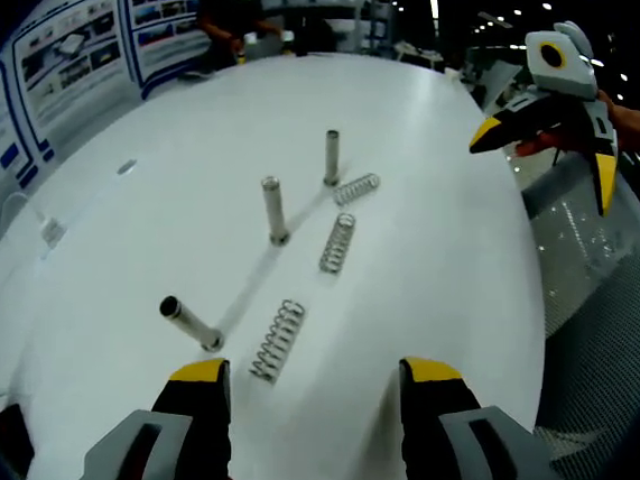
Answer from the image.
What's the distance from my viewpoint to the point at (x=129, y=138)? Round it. 39 cm
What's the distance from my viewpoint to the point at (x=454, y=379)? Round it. 7 cm
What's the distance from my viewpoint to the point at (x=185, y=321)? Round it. 10 cm
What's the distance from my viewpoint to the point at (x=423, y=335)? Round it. 14 cm
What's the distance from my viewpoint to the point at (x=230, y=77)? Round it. 69 cm
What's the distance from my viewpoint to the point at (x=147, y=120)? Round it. 46 cm
